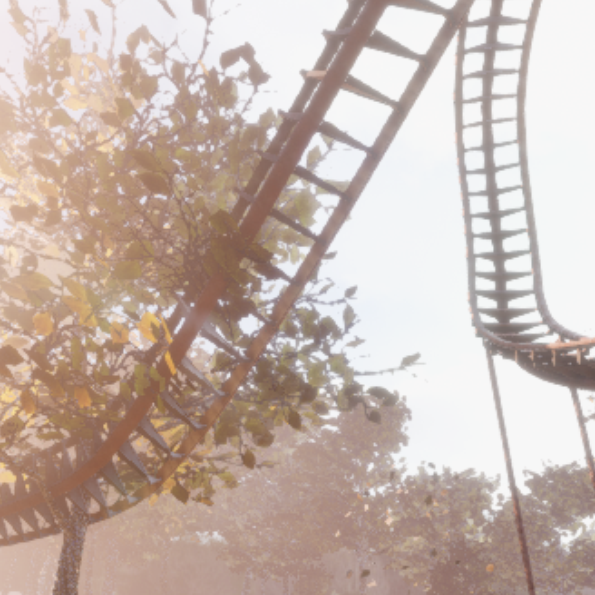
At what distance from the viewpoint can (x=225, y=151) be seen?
1840 cm

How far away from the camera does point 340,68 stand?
10.7 m

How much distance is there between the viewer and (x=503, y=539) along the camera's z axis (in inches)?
2804

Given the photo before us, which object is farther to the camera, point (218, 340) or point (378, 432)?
point (378, 432)

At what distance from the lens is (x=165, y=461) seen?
13177 mm

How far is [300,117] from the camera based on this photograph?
11193mm

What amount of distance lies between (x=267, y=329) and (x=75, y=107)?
40.3 ft

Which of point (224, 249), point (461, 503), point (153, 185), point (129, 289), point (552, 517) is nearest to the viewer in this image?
point (153, 185)

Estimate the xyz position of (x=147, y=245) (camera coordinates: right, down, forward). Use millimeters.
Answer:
(-2921, -956, 11093)

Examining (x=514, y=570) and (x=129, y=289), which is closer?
(x=129, y=289)

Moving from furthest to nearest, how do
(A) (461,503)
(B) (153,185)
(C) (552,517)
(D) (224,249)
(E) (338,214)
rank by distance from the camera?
(A) (461,503) > (C) (552,517) > (E) (338,214) > (D) (224,249) > (B) (153,185)

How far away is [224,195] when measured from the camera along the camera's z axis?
1478 cm

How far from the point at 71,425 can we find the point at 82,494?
133 inches

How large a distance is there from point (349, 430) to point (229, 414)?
53823 millimetres

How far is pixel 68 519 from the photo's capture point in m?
14.5

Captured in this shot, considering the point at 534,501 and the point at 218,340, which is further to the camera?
the point at 534,501

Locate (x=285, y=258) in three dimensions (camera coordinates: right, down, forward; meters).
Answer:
(-0.46, -1.18, 18.82)

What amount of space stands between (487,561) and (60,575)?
45.9 meters

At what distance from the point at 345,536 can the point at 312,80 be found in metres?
55.9

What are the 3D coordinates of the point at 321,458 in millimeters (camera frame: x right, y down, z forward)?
(2617, 18991, 67000)

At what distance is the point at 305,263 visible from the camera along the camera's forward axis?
11301 mm

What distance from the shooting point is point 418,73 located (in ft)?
36.3

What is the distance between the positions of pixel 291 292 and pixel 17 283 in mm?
4963
